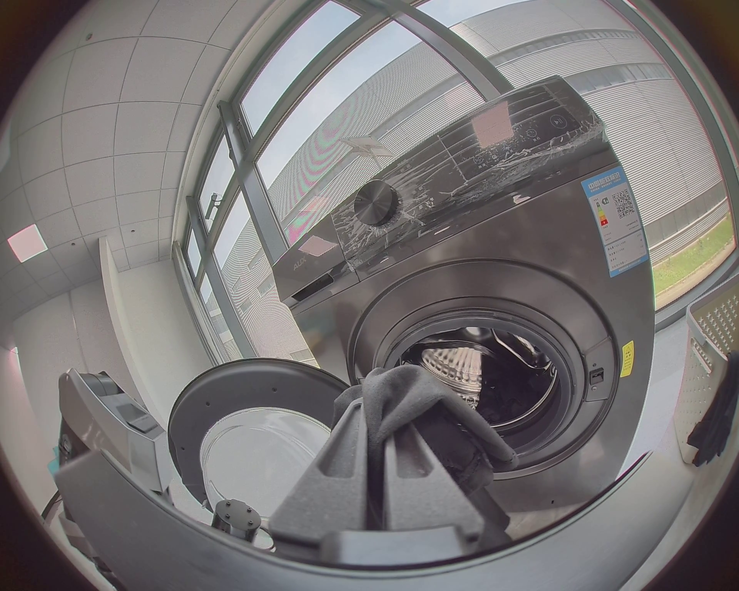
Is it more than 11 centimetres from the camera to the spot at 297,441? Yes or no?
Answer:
yes
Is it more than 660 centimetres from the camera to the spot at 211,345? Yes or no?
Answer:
no
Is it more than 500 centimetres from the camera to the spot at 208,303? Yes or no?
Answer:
no
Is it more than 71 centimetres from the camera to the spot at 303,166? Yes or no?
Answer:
yes
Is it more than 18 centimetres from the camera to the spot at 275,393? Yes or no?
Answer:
yes
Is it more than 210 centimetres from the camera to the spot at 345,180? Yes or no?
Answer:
no
